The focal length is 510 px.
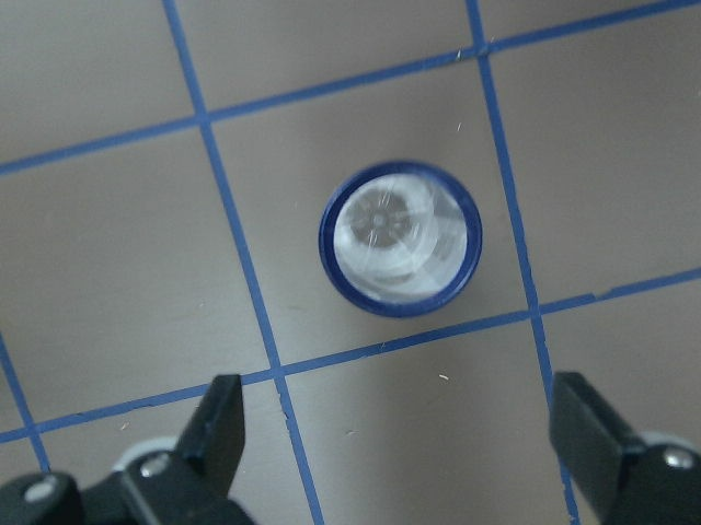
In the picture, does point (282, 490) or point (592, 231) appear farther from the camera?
point (282, 490)

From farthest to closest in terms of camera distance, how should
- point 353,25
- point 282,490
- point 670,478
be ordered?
point 282,490 → point 353,25 → point 670,478

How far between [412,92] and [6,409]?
0.47 m

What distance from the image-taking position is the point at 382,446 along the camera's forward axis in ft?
1.57

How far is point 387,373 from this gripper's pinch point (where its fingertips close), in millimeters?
317

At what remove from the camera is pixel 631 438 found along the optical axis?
109mm

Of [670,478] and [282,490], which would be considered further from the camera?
[282,490]

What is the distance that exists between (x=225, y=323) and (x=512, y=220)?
10.68 inches

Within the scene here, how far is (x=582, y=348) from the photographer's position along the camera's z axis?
1.535 ft

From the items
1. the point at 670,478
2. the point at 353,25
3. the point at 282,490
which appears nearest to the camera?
the point at 670,478

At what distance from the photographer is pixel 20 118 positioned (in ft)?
1.43

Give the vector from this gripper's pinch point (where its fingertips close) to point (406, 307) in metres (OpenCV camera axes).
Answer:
(0.012, -0.016, 0.091)

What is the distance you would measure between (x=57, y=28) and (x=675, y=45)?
0.52m

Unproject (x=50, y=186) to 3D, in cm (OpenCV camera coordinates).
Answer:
(-26.8, -6.4, 44.3)

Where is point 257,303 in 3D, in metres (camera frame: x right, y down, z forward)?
(-0.091, 0.038, 0.459)

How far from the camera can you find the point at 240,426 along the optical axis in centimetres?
14.2

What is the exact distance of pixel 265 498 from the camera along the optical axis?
0.49 m

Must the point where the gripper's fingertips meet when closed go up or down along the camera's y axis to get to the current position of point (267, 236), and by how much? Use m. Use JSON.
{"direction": "up", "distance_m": 0.060}

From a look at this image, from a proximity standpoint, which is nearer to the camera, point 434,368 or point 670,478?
point 670,478

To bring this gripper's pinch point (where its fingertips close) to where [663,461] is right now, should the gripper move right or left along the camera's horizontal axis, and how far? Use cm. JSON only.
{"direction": "right", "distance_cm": 4.7}

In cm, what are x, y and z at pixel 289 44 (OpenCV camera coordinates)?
(-5.8, -18.1, 42.8)

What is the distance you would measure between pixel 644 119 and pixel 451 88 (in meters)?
0.17

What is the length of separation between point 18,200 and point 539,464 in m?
0.53

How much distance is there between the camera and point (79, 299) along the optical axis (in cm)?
45.7

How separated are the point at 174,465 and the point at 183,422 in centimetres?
41.0

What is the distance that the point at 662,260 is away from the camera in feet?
1.50

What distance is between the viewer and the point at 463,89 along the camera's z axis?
434mm
